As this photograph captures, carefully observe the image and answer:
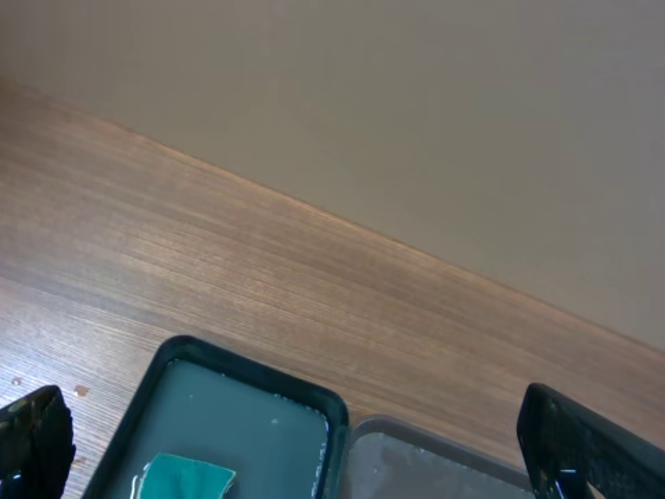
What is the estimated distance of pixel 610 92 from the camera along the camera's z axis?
1.483ft

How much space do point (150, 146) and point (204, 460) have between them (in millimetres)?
416

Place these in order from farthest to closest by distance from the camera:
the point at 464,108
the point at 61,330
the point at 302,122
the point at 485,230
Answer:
1. the point at 485,230
2. the point at 302,122
3. the point at 464,108
4. the point at 61,330

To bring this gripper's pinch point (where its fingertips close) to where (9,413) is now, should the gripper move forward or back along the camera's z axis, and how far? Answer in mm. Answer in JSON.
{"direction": "back", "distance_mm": 21}

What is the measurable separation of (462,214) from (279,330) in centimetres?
27.8

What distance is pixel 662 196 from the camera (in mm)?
515

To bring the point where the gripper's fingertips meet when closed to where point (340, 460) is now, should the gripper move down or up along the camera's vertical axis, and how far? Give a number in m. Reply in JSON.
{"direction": "down", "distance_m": 0.159}

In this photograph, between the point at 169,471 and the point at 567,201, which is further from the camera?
the point at 567,201

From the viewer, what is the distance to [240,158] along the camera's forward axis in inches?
23.75

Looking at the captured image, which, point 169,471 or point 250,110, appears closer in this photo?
point 169,471

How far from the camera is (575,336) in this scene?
639 mm

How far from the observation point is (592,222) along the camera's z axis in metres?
0.558

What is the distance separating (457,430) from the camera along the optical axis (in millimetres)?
491

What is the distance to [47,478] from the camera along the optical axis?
83 mm

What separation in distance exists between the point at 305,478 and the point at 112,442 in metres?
0.171

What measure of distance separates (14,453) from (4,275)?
1.469ft

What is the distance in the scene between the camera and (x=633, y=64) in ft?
1.415

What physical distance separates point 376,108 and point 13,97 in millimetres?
488

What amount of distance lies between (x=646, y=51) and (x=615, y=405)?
412 mm

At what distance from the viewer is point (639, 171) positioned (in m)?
0.502

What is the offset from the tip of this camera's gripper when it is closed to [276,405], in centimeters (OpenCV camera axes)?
(-4.7, 11.9, 34.1)

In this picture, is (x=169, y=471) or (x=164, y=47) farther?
(x=164, y=47)

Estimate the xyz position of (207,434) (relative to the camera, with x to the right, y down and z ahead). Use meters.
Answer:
(-0.114, 0.168, 0.397)

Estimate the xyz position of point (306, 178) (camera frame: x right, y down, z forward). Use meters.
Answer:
(-0.036, -0.096, 0.602)

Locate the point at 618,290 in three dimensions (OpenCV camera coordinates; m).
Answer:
(0.376, 0.054, 0.622)

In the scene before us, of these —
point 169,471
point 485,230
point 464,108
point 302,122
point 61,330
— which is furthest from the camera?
point 485,230

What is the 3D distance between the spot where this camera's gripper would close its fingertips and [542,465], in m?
0.050
